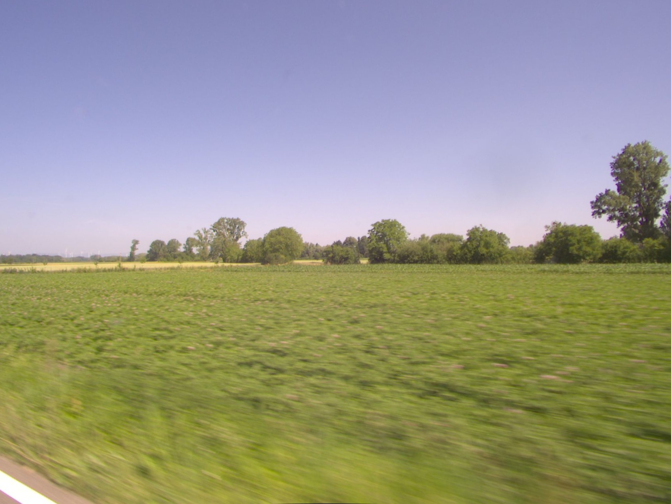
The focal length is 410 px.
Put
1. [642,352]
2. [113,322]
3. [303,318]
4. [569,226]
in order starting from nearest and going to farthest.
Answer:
[642,352]
[113,322]
[303,318]
[569,226]

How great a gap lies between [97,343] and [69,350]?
1294 mm

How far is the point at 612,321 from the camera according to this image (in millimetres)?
13283

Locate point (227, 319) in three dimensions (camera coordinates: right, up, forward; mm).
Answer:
(-3017, -1826, 11420)

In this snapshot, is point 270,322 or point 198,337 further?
point 270,322

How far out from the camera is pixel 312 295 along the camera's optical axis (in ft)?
71.9

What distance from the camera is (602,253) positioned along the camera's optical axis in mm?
76729

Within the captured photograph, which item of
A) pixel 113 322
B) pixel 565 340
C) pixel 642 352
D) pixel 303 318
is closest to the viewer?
pixel 642 352

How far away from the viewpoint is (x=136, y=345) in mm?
8519

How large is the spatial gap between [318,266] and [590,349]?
72.1 metres

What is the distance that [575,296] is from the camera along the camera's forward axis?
21.2 m

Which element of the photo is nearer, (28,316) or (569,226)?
(28,316)

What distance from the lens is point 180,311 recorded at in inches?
537

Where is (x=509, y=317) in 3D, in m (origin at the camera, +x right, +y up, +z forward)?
(5.51, -2.00, 13.20)

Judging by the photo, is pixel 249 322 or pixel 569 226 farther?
pixel 569 226

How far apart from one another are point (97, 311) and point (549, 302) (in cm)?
1768

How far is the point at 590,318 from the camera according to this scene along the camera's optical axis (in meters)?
13.5

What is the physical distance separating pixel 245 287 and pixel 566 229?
234 ft

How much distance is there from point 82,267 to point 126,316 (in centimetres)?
7594

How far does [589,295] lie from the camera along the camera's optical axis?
840 inches

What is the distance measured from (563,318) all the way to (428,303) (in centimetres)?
561

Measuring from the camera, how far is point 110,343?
307 inches

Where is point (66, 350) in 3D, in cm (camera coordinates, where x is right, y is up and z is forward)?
(-462, -162, 689)
